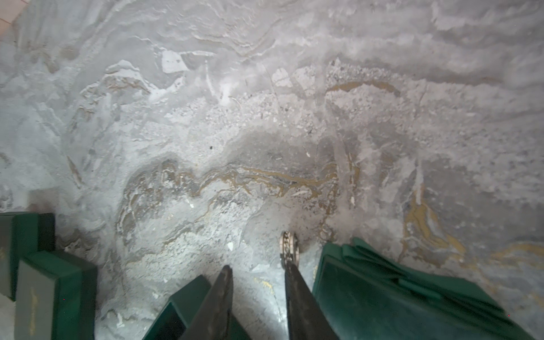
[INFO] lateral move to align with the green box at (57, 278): 19.4 cm left
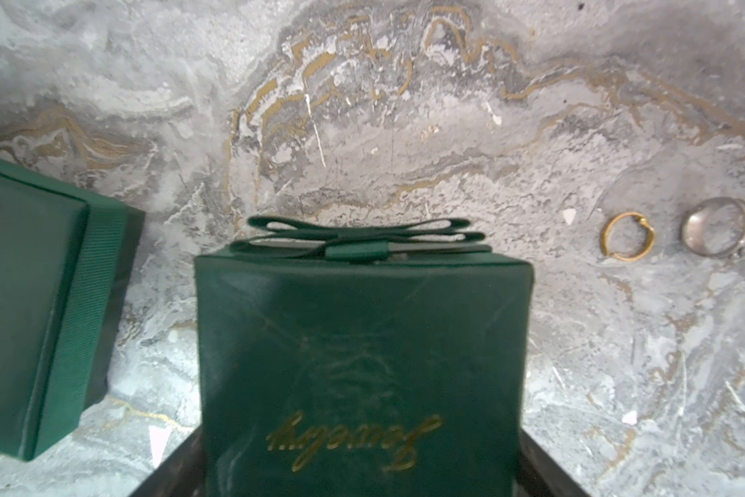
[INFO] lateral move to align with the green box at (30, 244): 10.4 cm left
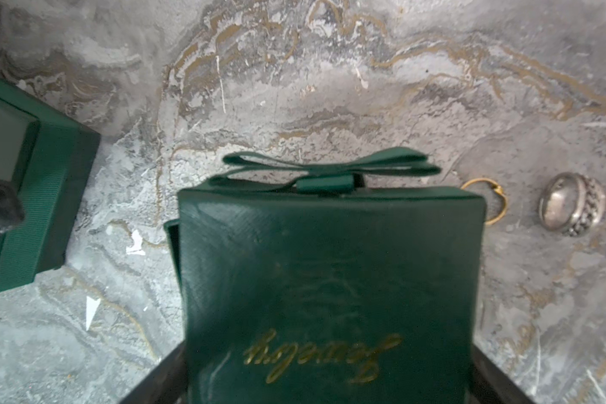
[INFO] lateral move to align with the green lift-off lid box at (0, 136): 15.1 cm left
